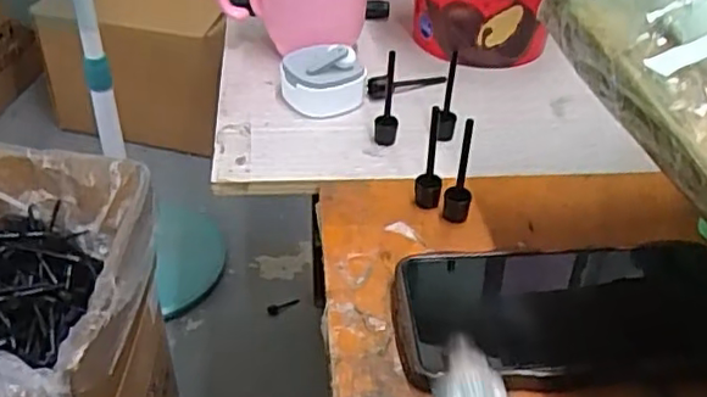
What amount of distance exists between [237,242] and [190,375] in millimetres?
363

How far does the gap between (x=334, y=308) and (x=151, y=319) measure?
636 millimetres

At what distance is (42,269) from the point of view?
0.87 metres

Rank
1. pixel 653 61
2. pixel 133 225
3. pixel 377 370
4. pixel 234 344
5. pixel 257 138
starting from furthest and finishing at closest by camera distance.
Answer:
pixel 234 344 → pixel 133 225 → pixel 257 138 → pixel 377 370 → pixel 653 61

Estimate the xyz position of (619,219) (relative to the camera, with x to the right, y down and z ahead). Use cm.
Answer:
(14.7, 1.2, 40.3)

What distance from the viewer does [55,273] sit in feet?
2.87

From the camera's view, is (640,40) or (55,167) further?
(55,167)

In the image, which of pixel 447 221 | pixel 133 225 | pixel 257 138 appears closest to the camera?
pixel 447 221

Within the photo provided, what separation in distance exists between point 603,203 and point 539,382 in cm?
14.0

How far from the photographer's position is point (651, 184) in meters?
0.43

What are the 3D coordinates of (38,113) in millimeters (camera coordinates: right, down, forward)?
(-773, -208, 1792)

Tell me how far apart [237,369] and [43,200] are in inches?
18.00

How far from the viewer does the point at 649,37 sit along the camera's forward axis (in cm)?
28.4

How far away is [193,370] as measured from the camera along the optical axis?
123.4cm

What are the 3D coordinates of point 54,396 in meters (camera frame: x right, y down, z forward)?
(-0.265, 0.175, 0.646)

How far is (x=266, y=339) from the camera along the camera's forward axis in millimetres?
1265

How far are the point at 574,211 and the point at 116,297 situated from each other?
1.544 feet

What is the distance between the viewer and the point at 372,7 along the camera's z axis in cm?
61.1

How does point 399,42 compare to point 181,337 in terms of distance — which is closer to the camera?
point 399,42

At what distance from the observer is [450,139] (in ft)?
1.55

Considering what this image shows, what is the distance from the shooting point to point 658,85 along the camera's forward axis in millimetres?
264

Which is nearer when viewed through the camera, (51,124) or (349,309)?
(349,309)

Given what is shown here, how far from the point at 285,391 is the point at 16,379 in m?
0.57
